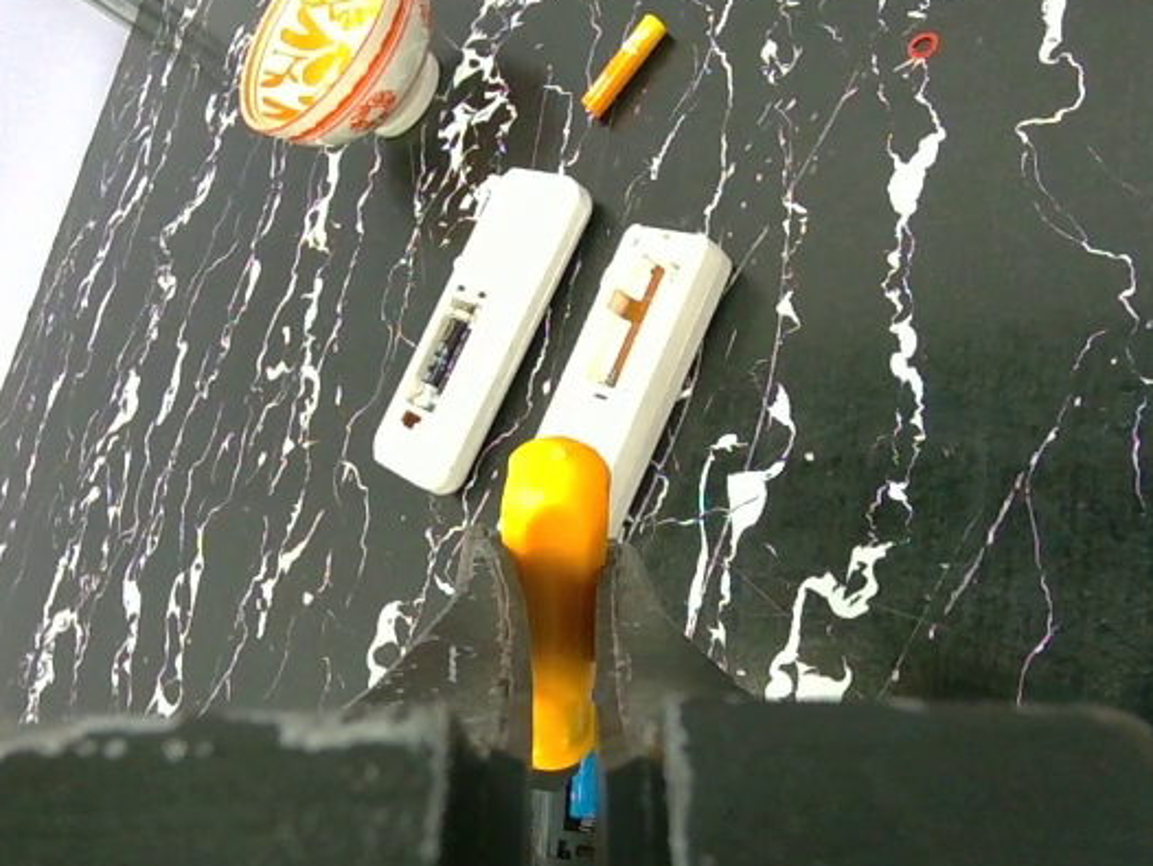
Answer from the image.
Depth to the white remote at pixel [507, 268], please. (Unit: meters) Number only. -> 0.329
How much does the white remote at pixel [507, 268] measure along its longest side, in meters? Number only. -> 0.130
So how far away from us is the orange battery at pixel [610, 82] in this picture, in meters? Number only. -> 0.342
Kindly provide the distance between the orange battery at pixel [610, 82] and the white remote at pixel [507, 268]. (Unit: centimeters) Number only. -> 8.8
